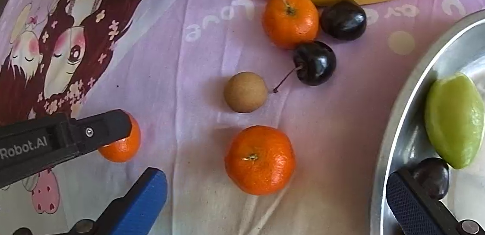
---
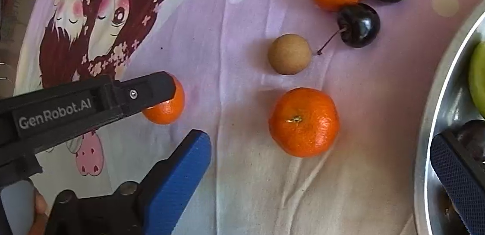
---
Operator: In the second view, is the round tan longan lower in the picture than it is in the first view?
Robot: no
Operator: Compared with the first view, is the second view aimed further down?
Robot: yes
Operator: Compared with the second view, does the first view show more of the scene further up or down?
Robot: up
